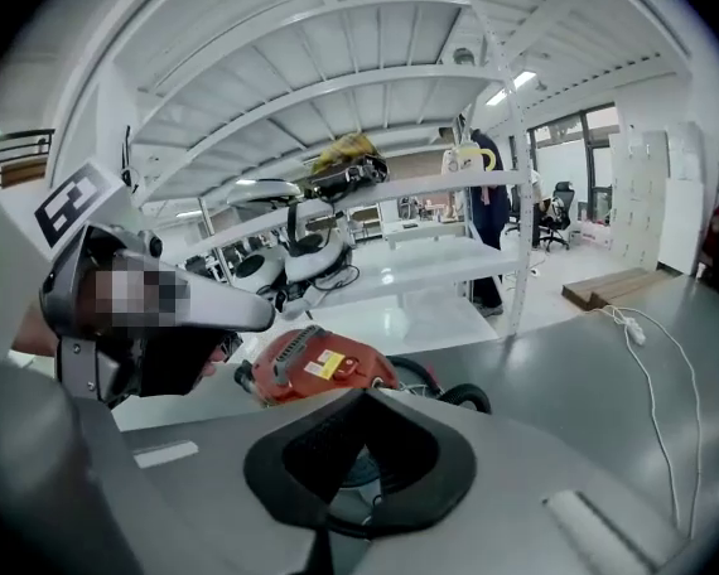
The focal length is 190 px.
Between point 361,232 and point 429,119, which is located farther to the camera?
point 361,232

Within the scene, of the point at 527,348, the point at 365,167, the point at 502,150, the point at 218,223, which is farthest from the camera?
the point at 218,223

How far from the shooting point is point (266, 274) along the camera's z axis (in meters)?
0.927

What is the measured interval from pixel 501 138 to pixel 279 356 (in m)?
6.722

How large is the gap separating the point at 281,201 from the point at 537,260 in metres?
2.994

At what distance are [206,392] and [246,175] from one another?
142.5 centimetres

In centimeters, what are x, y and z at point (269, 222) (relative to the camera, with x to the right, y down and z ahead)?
(-35.9, -25.9, 70.2)

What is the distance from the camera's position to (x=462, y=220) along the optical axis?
126.2cm

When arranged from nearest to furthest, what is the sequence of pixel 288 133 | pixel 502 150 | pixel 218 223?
pixel 288 133, pixel 502 150, pixel 218 223

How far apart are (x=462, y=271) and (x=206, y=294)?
810 millimetres

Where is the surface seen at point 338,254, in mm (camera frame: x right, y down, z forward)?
(-99, -159, 898)

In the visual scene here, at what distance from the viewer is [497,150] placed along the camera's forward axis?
0.887m

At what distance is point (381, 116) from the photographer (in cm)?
84.5

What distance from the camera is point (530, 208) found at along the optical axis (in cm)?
57.2

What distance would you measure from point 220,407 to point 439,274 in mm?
1220

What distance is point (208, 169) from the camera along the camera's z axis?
2.785 ft

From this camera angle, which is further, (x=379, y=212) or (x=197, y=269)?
(x=379, y=212)

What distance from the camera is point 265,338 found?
1486 mm

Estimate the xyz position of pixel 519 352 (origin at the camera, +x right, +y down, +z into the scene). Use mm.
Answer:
(706, 287, 666)

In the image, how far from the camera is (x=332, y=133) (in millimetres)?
961

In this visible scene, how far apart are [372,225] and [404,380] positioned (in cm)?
517.5

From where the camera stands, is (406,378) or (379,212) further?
(379,212)

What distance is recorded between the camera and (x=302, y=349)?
0.344m
